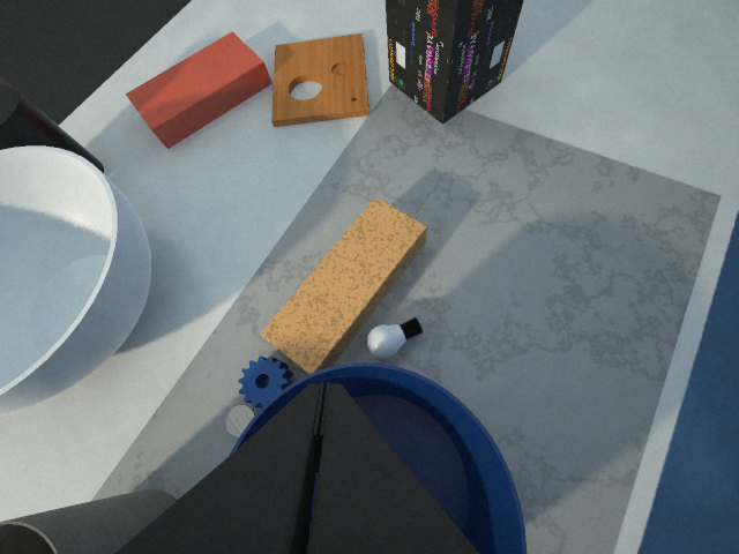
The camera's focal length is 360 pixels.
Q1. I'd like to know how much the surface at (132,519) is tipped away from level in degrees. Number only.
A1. 88

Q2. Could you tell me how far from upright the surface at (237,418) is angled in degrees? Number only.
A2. 90

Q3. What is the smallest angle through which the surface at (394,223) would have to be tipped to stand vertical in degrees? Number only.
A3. 90

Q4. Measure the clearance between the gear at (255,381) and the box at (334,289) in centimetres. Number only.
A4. 0.6

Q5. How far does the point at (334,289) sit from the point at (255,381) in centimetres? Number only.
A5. 8.7

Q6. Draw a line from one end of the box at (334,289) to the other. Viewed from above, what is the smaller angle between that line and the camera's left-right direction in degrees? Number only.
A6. 53

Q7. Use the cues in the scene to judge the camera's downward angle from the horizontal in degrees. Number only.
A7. 68

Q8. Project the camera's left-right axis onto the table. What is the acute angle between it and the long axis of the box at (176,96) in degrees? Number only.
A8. 38

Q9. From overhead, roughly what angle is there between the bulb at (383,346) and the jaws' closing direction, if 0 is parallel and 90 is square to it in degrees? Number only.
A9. 24

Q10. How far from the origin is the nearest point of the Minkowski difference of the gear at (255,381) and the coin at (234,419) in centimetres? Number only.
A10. 0.4

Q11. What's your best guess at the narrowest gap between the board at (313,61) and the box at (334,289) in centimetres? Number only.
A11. 11.9

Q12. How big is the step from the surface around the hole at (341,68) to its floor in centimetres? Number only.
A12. 0.3

